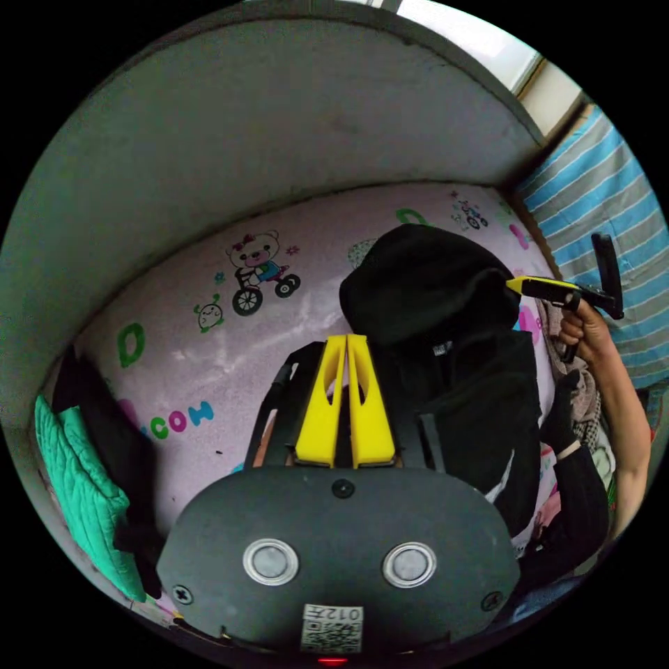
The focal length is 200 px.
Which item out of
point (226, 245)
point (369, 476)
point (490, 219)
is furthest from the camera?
point (490, 219)

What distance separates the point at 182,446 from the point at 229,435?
0.355 ft

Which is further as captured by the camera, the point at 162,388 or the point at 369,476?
the point at 162,388

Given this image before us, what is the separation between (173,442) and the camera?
0.847 ft

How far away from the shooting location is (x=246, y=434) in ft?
0.936

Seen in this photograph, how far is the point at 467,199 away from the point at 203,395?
100.7 centimetres

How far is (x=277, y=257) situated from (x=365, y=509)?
15.89 inches

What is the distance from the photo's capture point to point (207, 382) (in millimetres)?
293

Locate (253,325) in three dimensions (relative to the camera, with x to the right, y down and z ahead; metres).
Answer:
(-0.146, -0.026, 0.326)

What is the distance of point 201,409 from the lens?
28.2cm

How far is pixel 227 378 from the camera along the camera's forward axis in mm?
301

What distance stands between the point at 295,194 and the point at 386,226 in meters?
0.232

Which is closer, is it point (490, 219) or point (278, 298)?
point (278, 298)

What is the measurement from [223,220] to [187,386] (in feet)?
1.155

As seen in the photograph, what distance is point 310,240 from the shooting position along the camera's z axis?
1.249 feet

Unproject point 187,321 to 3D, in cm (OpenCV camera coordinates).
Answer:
(-28.4, -3.5, 30.9)

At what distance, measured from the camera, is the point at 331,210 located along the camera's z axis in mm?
409

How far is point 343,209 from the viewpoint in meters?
0.415

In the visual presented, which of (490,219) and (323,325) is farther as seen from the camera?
(490,219)

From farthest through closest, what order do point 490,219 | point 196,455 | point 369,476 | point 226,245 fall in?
point 490,219 → point 226,245 → point 196,455 → point 369,476

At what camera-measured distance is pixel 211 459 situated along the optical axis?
26.4 cm

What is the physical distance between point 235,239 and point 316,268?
7.66 inches

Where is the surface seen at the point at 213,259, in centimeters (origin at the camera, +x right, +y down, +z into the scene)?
(-25.6, -16.8, 34.2)
